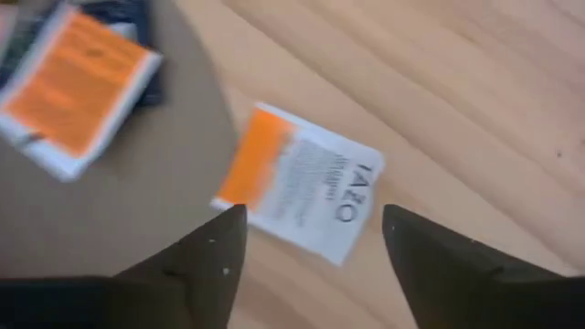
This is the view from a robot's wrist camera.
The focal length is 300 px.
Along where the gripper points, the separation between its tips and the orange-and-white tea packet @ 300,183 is 2.3 in.
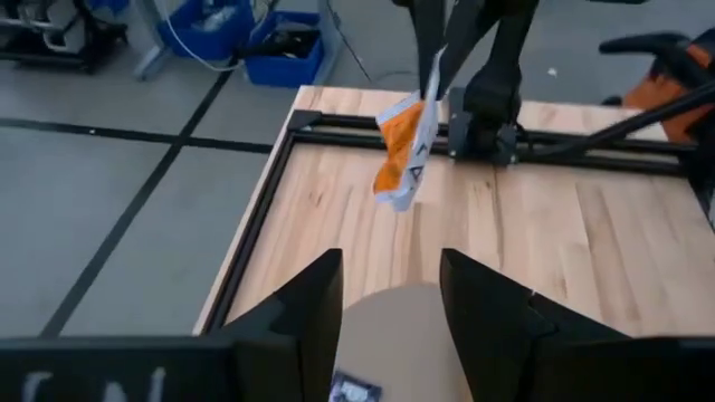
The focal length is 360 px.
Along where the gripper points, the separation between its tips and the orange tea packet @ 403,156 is 2.8 in.
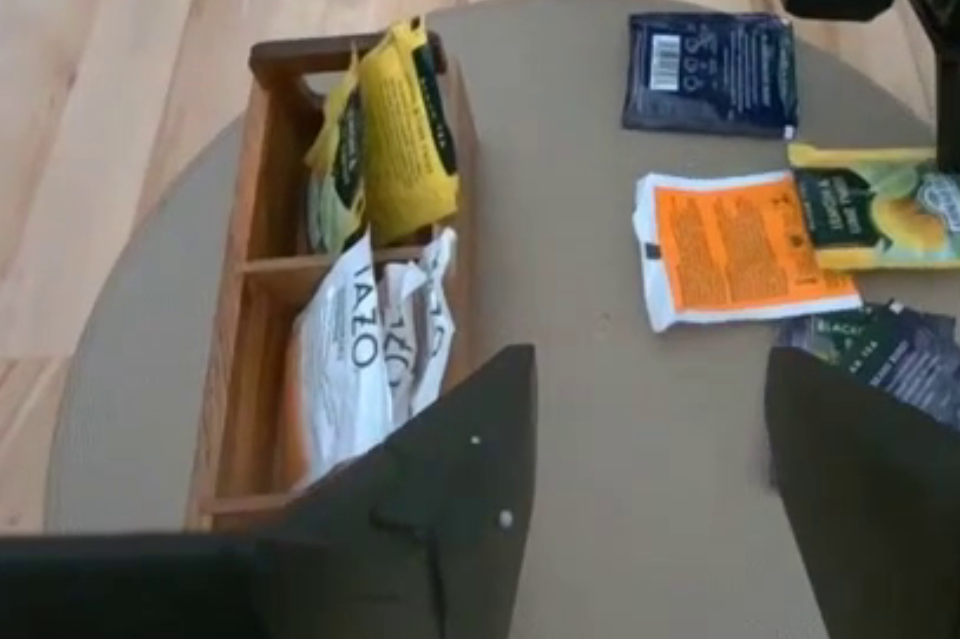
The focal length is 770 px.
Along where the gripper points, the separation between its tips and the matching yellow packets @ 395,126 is 6.4 in.
